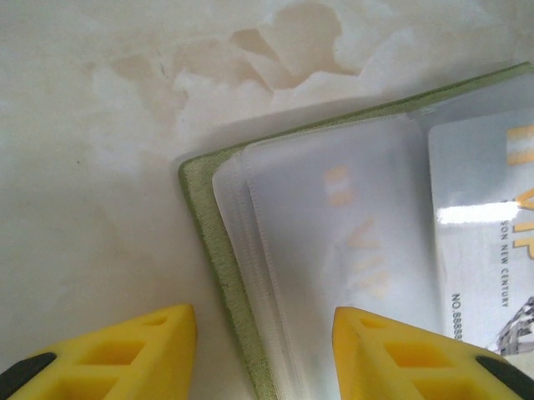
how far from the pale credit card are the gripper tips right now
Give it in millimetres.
about 81 mm
